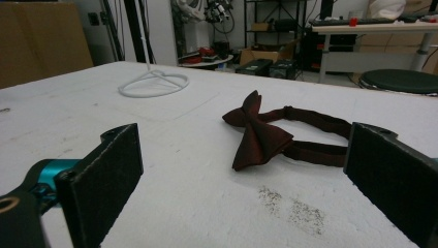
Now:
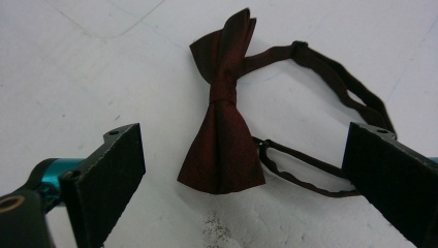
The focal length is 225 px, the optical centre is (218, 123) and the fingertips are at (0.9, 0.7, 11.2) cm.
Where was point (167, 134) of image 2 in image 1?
[217, 154]
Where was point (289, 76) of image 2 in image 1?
[287, 125]
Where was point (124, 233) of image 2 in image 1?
[194, 207]
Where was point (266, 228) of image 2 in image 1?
[305, 189]
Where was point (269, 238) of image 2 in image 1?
[309, 194]
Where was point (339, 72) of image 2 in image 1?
[315, 114]
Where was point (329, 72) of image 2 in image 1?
[310, 117]
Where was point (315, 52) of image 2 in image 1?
[298, 109]
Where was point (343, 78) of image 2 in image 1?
[319, 116]
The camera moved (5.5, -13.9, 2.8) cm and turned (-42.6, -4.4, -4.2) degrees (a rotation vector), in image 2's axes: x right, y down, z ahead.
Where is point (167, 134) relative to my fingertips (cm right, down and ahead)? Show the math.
Match in image 1: (217, 154)
Lens distortion: small
Without the rotation = (217, 154) rotated by (42.6, 4.4, 4.2) degrees = (241, -33)
Disparity in y = -33 - 134 = -167 px
Pixels from centre = -33 - 123 = -156 px
Depth = (focal length · move down - pixels from centre · move ahead) / disparity = (225 · (-13.9) - (-156) · 2.8) / (-167) = (-3127.5 - (-436.8)) / (-167) = -2690.7 / (-167) = 16.1 cm
Right of the camera = (x - centre x) · depth / focal length = (167 - 218) · 16.1 / 225 = -3.6 cm
Down from the camera = (y - centre y) · depth / focal length = (134 - 123) · 16.1 / 225 = 0.8 cm
From the fingertips = (right, down, depth) - fingertips = (-3.6, 0.8, 16.1) - (0.9, 0.7, 11.2) = (-4.5, 0.1, 4.9) cm
If I closed now, would that point be between the fingertips? no
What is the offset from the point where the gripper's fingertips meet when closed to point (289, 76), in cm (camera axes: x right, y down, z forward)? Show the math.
Match in image 1: (287, 125)
Lens distortion: small
Without the rotation = (287, 125) rotated by (42.6, 4.4, 4.2) degrees = (342, -75)
Disparity in y = -75 - 76 = -151 px
Pixels from centre = -75 - 123 = -198 px
Depth = (focal length · move down - pixels from centre · move ahead) / disparity = (225 · (-13.9) - (-198) · 2.8) / (-151) = (-3127.5 - (-554.4)) / (-151) = -2573.1 / (-151) = 17.0 cm
Right of the camera = (x - centre x) · depth / focal length = (289 - 218) · 17.0 / 225 = 5.4 cm
Down from the camera = (y - centre y) · depth / focal length = (76 - 123) · 17.0 / 225 = -3.6 cm
From the fingertips = (right, down, depth) - fingertips = (5.4, -3.6, 17.0) - (0.9, 0.7, 11.2) = (4.5, -4.3, 5.8) cm
If I closed now, would that point be between the fingertips? no
